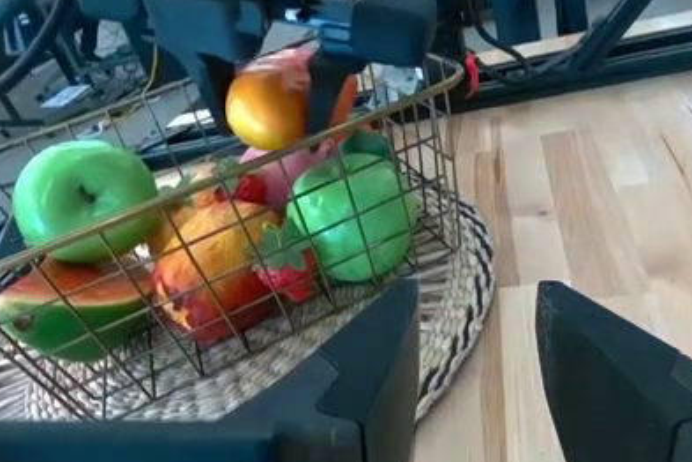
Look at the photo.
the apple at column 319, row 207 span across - 6.8cm
